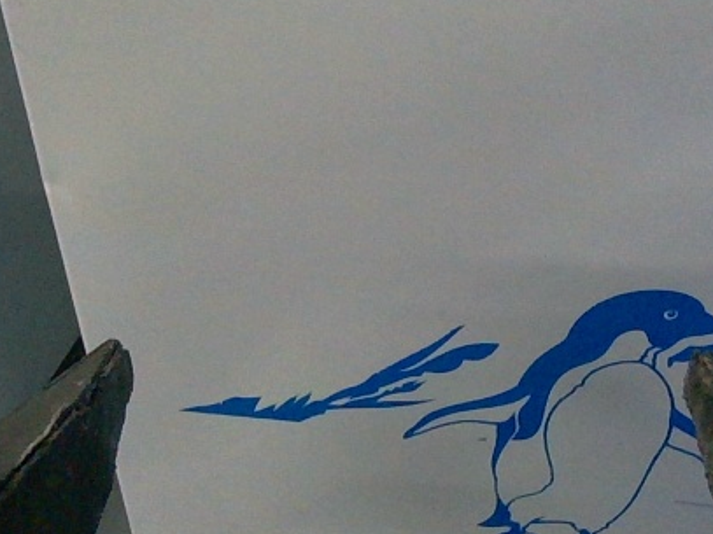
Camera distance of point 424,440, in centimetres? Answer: 25.1 centimetres.
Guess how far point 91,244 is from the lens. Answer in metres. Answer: 0.223 metres.
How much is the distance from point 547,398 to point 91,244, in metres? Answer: 0.157 metres.
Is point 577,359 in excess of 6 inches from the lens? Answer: Yes.
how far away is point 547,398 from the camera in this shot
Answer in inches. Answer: 9.3 inches.
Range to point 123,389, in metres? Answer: 0.099 metres.
